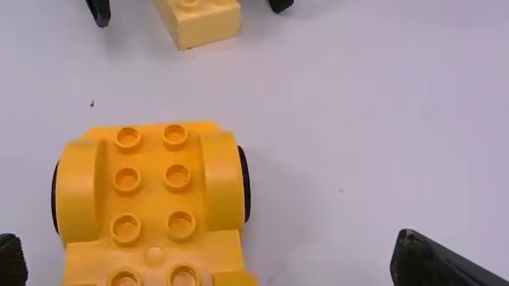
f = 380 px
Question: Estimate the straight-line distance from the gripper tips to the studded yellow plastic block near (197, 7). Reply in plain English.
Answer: The studded yellow plastic block near (197, 7) sits 12.3 cm from the gripper's fingertips.

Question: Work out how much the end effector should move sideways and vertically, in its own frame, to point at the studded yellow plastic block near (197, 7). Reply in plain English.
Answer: The sideways and vertical offset from the gripper's axis to the studded yellow plastic block near (197, 7) is 0.4 cm left and 3.9 cm up.

